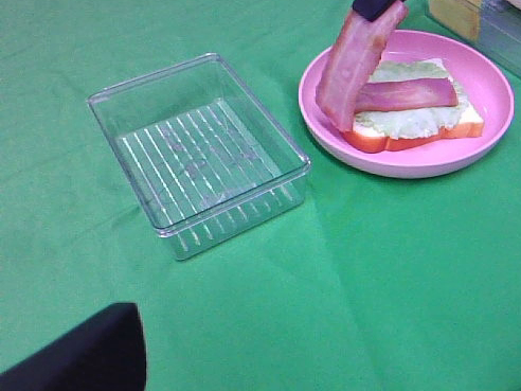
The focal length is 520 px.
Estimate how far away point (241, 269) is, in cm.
41.9
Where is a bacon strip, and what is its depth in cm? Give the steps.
Pixel: (356, 52)
Opposite edges: (333, 47), (375, 67)
Span in pixels = sqrt((375 - 333)**2 + (67 - 47)**2) = 47 px
Physical span ~ 4.1 cm
Depth = focal length * physical span / span in pixels = 520 * 4.1 / 47 = 45.4 cm
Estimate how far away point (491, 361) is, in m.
0.37
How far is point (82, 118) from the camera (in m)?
0.54
